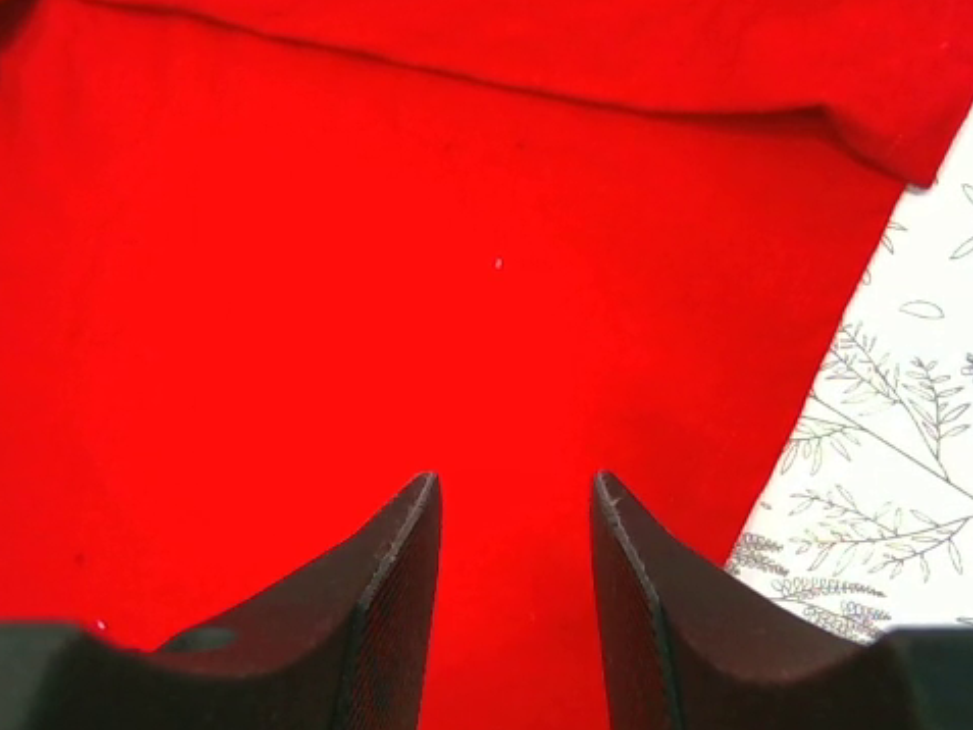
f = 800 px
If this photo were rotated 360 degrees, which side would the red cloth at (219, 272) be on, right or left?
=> left
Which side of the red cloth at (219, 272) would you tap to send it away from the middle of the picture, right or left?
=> right
